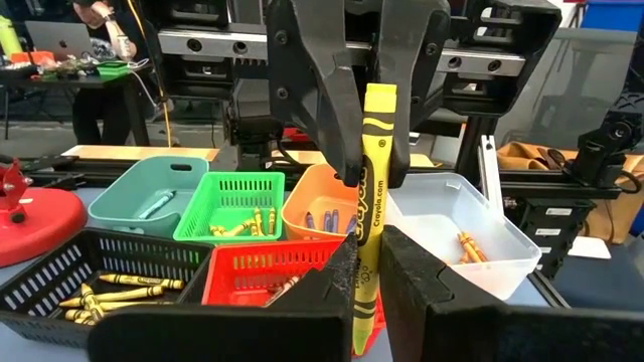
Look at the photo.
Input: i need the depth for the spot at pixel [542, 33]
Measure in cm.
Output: 15.2
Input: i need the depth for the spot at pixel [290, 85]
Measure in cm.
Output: 14.5
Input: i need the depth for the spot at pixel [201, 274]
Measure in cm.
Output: 30.7
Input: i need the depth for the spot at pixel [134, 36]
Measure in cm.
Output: 203.3
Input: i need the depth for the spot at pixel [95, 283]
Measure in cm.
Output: 34.5
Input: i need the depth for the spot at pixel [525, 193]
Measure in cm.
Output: 55.9
